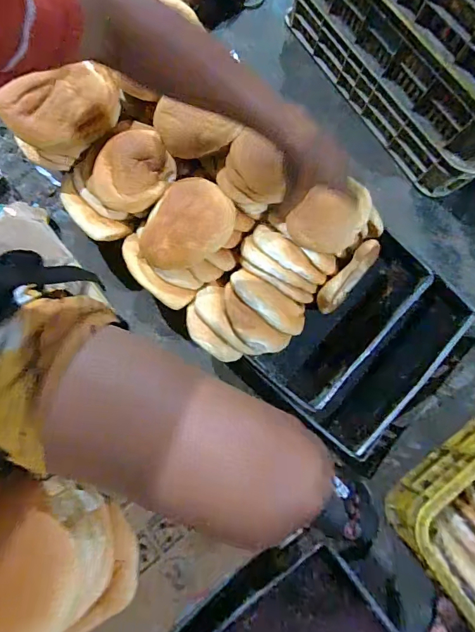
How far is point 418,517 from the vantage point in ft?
2.45

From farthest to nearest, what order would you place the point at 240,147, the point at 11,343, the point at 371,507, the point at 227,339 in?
the point at 371,507 > the point at 227,339 > the point at 240,147 > the point at 11,343

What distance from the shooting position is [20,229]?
22.07 inches

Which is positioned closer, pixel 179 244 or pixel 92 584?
pixel 92 584

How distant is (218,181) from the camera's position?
0.70 m

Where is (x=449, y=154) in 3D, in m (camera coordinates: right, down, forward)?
(0.405, -0.322, 0.803)

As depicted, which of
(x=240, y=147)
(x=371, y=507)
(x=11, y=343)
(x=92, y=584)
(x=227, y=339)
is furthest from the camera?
(x=371, y=507)

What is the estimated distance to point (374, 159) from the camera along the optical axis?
97.0cm

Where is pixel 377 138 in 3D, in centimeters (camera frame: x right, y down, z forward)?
(32.1, -42.0, 94.0)

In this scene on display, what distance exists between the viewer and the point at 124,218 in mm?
738

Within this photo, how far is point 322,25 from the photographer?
86.6 centimetres

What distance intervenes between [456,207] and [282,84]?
0.54m

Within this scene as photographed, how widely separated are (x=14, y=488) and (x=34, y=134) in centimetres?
50.0

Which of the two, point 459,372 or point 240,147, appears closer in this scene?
point 240,147

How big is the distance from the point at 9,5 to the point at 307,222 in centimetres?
59.9

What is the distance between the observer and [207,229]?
685 millimetres

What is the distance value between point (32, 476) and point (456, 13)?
33.60 inches

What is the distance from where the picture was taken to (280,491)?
14.54 inches

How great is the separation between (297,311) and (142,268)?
0.29 m

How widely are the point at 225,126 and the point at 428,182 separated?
1.657 ft

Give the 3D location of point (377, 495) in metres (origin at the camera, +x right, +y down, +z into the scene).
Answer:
(0.239, 0.298, 0.871)

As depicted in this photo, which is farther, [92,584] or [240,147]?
[240,147]

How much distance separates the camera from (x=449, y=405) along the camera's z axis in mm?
903
